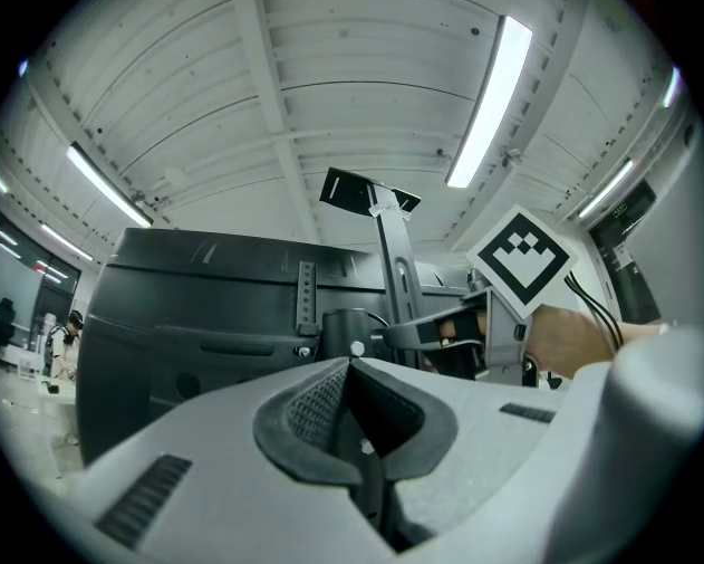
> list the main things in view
gripper jaws, marker tag, someone's arm, black cables, large dark panel, ceiling lights, person in background
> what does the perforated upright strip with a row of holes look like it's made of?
Metal, by the look of it
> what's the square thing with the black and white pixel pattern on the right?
It's a fiducial marker tag, like an ArUco or AprilTag.
> What depth does the camera see the spot at pixel 228,175 at, in inches? No need to be exact. Say it as you would aloud.
forty-six inches
> Pick the nearer of the post at 395,275 and the spot at pixel 281,193.
the post at 395,275
